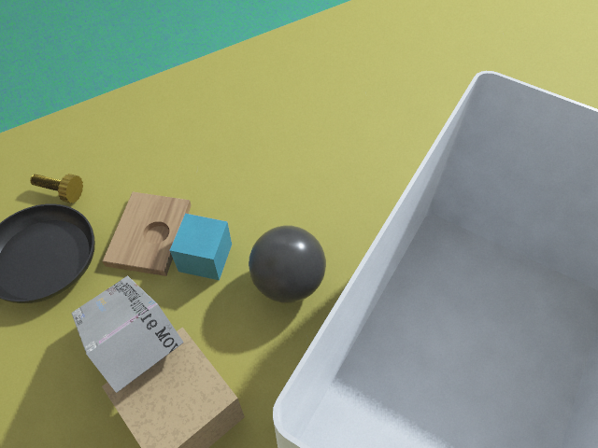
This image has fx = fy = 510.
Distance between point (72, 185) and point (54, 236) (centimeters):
4.5cm
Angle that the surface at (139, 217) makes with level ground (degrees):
0°
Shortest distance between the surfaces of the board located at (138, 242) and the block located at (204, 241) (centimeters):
0.8cm
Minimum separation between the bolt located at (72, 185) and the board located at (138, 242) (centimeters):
4.5cm
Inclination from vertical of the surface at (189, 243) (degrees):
90°
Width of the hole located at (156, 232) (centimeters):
2.1cm
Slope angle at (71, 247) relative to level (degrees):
0°
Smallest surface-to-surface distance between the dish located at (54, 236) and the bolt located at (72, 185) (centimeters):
0.8cm
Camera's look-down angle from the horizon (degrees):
57°
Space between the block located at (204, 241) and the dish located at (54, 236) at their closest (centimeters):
6.5cm
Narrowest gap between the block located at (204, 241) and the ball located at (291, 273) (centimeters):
2.4cm
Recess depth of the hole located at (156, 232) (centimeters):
0.7cm
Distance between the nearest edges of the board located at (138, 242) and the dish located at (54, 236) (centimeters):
0.8cm
